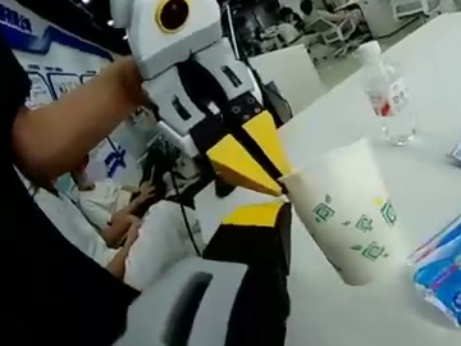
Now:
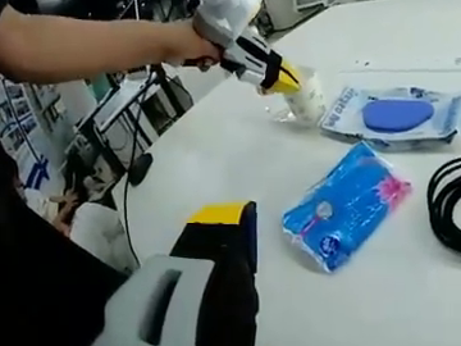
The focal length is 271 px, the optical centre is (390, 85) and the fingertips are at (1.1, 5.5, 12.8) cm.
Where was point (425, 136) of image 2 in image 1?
out of view
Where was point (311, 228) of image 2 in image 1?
[445, 280]
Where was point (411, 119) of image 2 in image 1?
out of view
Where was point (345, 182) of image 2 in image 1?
out of view
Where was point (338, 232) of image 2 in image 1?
out of view
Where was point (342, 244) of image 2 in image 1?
out of view
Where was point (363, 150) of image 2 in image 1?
out of view
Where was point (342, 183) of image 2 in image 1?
out of view
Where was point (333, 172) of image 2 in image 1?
out of view
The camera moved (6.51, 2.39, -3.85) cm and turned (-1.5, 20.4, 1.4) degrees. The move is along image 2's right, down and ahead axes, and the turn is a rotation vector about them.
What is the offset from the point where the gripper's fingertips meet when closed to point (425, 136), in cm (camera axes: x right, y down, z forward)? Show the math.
Match in image 1: out of view, so can't triangulate
Estimated depth: about 34.4 cm
Right of the camera: about 4.6 cm
Down from the camera: about 6.5 cm
From the fingertips = (right, down, depth) - fingertips = (4.6, 6.5, 34.4) - (1.1, 5.5, 12.8) = (3.5, 1.0, 21.6) cm
Would the fingertips close on that exact spot? no
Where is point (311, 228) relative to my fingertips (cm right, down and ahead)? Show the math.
Match in image 1: (445, 280)
Lens distortion: too large to triangulate
Estimated depth: about 24.0 cm
Right of the camera: about -8.0 cm
Down from the camera: about 14.5 cm
From the fingertips = (right, down, depth) - fingertips = (-8.0, 14.5, 24.0) - (1.1, 5.5, 12.8) = (-9.1, 9.0, 11.2) cm
Would the fingertips close on that exact spot? no
